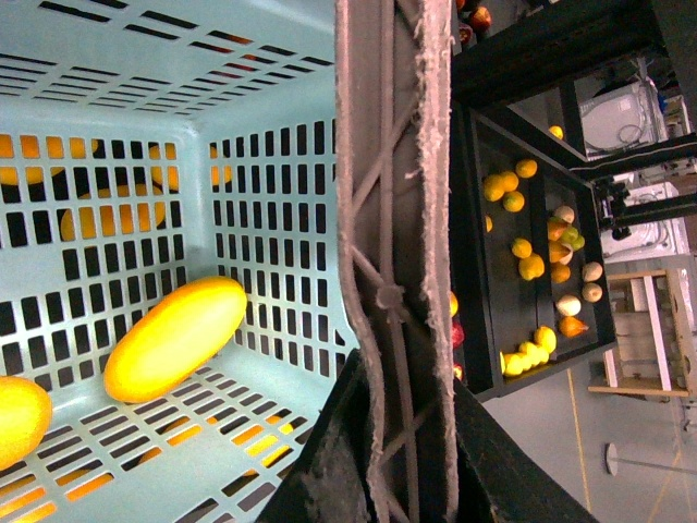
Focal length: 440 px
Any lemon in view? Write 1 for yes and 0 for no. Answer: 1
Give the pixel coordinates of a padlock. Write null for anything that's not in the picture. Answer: null
